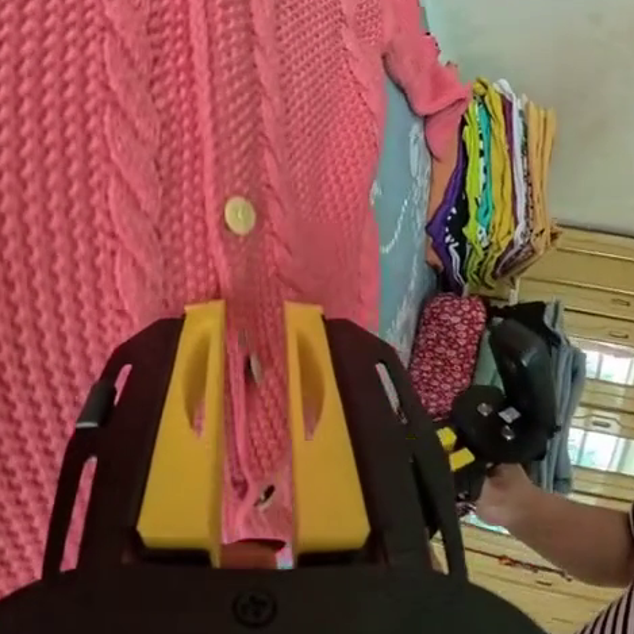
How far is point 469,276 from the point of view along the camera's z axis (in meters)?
0.821

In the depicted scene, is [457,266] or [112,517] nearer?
[112,517]

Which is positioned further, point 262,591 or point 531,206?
point 531,206

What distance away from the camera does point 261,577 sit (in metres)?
0.050

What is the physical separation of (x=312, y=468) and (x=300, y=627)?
0.034 meters

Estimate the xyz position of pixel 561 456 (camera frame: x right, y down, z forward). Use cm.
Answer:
(46.4, 25.1, 60.9)

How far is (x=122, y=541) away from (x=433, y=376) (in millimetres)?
666

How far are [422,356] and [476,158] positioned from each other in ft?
1.358

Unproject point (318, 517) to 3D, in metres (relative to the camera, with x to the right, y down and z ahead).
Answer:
(0.001, 0.038, 0.067)

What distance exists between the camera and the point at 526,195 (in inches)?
26.55

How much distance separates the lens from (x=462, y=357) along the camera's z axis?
667 millimetres

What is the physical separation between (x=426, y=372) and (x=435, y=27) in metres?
0.724

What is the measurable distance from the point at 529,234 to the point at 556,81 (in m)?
0.467

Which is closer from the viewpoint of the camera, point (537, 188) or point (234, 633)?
point (234, 633)

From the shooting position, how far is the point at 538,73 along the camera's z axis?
73.2cm

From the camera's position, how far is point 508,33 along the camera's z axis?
0.643m

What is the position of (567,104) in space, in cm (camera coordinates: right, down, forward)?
(67.6, -54.4, 80.1)

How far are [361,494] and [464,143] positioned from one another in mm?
832

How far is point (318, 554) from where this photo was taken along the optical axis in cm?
6.3

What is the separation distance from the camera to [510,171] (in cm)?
68.3

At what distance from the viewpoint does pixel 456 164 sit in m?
0.733
